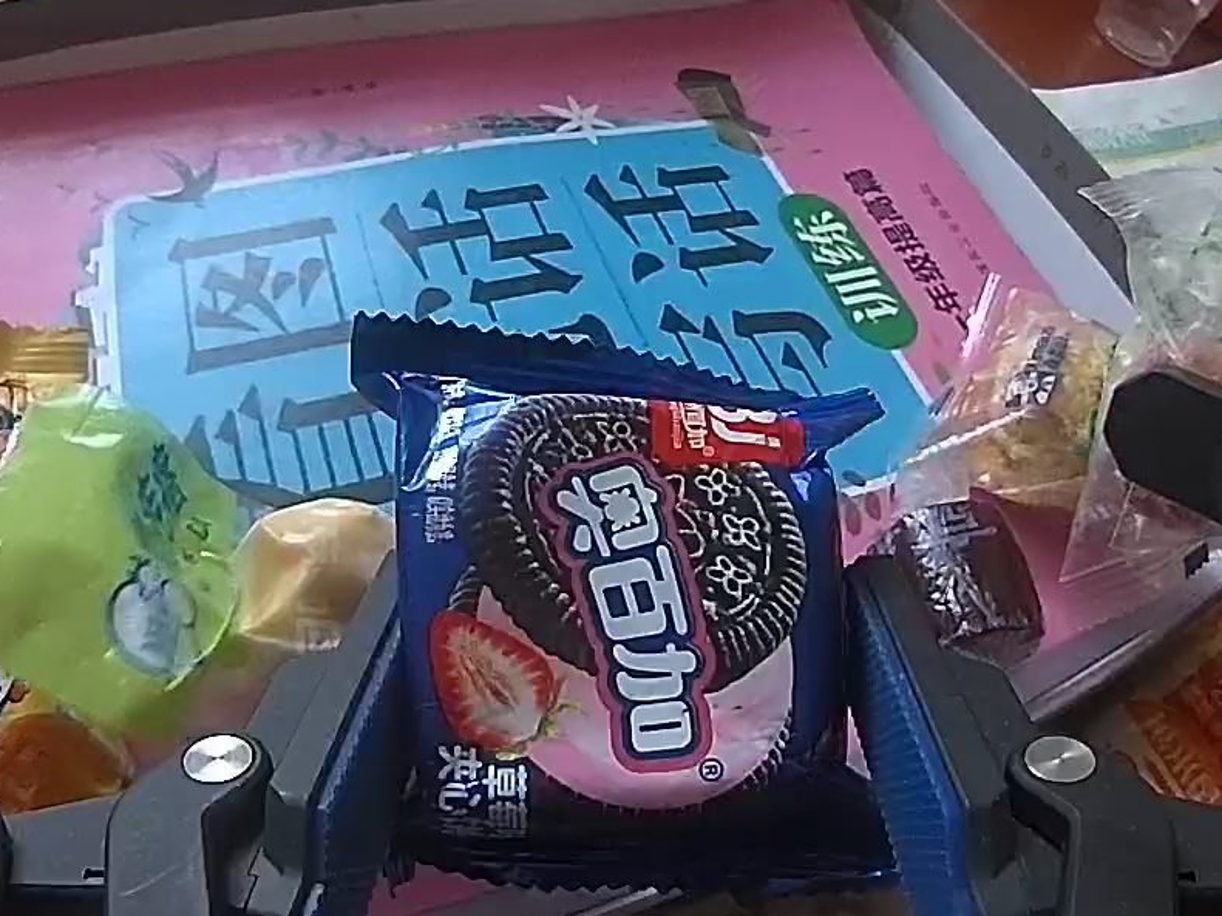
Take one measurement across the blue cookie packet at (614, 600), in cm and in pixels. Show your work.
Actual size ≈ 5.0 cm
Opposite edges: (399, 603), (844, 597)
Size in the image = √((844 - 399)² + (603 - 597)²) = 445 px
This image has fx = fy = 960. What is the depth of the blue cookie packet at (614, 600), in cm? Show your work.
Depth = focal length · actual size / size in the image = 960 · 5.0 / 445 = 10.8 cm
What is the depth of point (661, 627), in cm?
10.1
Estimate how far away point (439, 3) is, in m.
0.253
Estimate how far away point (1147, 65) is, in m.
0.396
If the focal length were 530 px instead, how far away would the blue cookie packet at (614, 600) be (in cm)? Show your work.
Depth = focal length · actual size / size in the image = 530 · 5.0 / 445 = 6.0 cm
